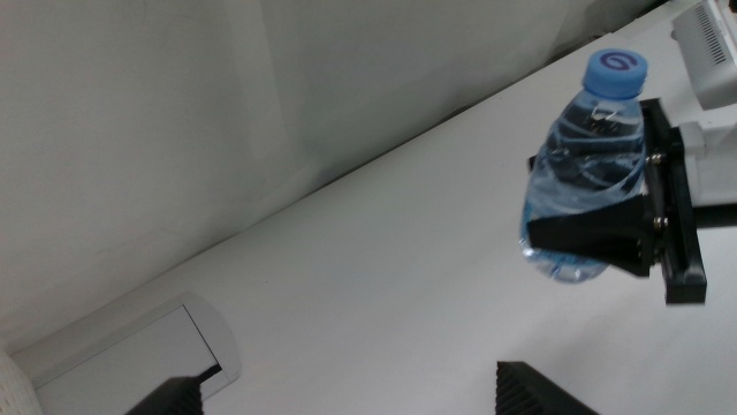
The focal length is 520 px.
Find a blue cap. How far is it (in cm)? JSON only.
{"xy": [615, 75], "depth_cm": 26.1}
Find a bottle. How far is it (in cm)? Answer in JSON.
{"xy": [590, 160], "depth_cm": 28.2}
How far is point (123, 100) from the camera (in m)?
0.416
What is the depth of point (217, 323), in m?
0.493
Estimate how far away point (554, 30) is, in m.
0.747
